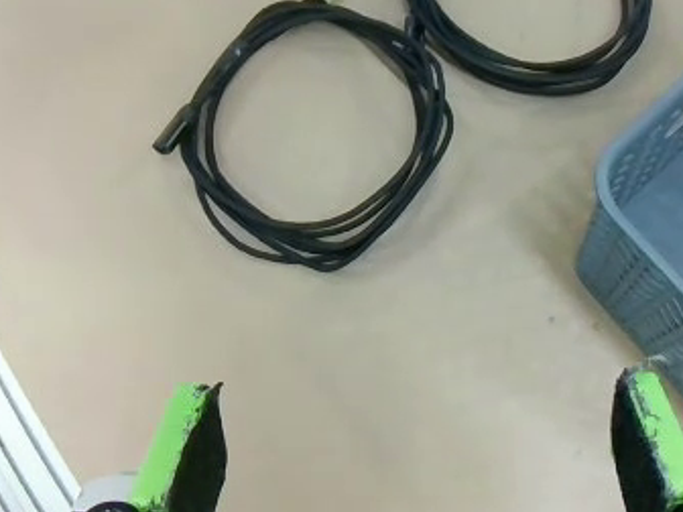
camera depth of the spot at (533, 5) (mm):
456
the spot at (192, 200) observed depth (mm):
449
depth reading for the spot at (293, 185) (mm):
442
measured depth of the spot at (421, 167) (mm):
409
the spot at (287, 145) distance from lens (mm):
450
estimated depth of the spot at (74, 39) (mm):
494
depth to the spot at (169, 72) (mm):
475
